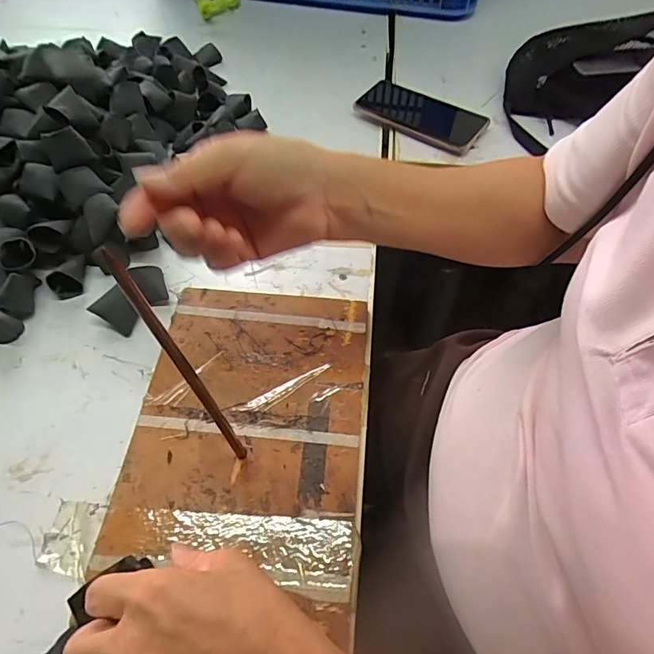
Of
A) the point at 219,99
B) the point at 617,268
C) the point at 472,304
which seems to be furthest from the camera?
the point at 472,304

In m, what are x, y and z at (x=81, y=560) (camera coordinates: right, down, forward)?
(-0.173, 0.164, 0.327)

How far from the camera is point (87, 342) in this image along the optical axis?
42.6cm

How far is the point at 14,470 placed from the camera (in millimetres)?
363

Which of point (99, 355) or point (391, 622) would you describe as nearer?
point (391, 622)

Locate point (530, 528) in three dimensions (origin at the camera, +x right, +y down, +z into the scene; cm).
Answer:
(11.8, 11.7, 27.2)

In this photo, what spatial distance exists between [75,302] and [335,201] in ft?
1.031

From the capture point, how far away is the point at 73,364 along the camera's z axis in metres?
0.414

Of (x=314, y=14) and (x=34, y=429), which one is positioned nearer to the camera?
(x=34, y=429)

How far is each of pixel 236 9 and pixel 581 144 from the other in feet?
2.257

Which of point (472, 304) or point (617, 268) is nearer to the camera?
point (617, 268)

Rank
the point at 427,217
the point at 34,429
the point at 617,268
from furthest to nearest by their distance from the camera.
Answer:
the point at 34,429, the point at 427,217, the point at 617,268

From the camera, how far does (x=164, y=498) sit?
1.117ft

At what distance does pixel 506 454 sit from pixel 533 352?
0.281ft

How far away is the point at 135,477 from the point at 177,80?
1.723 ft

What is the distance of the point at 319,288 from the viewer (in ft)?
1.504

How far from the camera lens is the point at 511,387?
33.1 cm

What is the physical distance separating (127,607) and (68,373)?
246mm

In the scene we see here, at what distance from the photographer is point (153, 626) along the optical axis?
0.718ft

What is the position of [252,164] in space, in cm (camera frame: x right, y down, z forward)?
(-4.0, -8.8, 24.8)

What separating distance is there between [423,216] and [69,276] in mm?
339

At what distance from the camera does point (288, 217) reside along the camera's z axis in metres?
0.269

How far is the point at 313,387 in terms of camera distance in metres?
0.387
